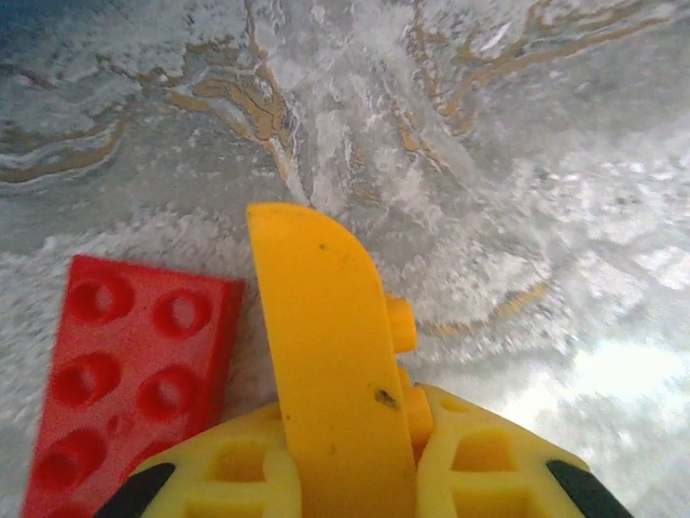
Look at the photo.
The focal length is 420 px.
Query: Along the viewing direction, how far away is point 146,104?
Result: about 103 mm
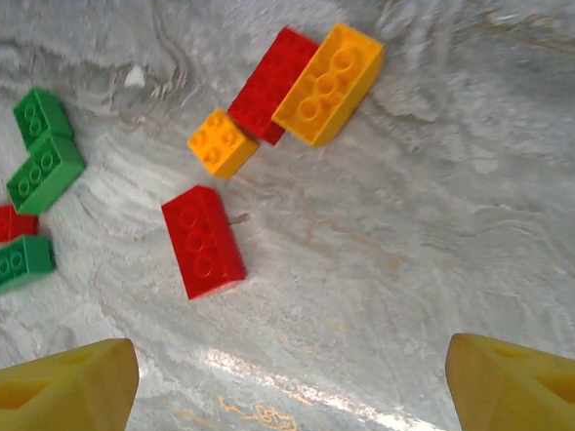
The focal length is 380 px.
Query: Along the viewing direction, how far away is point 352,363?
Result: about 210 mm
